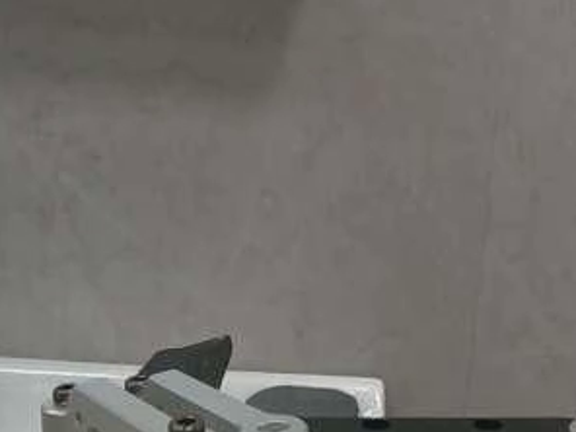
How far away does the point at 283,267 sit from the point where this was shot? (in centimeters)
65.1 cm

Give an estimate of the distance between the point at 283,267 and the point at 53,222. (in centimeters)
19.3 cm

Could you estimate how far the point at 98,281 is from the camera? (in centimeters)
66.9 cm

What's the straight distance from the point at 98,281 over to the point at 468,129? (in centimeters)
33.5 cm

